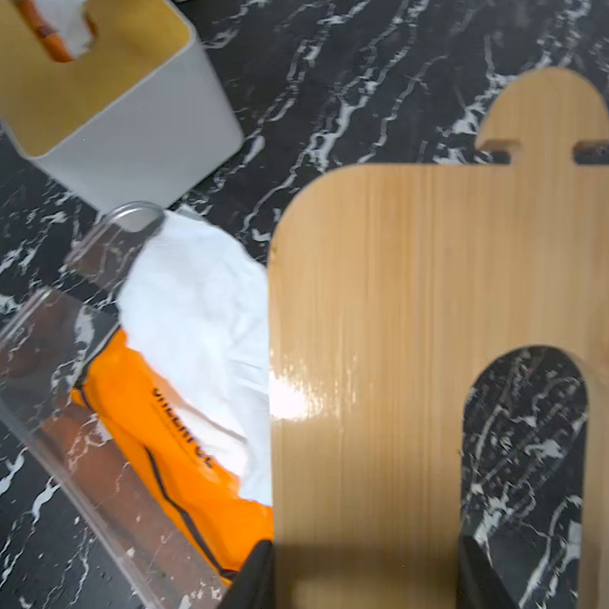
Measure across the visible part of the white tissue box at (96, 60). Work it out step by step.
True span ≈ 12.9 cm
Opposite edges: (1, 121), (177, 10)
Apparent span = sqrt((177 - 1)^2 + (121 - 10)^2) = 208 px
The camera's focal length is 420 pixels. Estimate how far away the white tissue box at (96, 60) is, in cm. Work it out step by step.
Depth = focal length * true span / apparent span = 420 * 12.9 / 208 = 26.0 cm
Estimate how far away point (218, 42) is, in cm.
39.6
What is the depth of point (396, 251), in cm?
9.8
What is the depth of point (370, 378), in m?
0.100
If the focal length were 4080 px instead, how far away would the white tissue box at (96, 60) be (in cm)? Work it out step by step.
Depth = focal length * true span / apparent span = 4080 * 12.9 / 208 = 253.0 cm
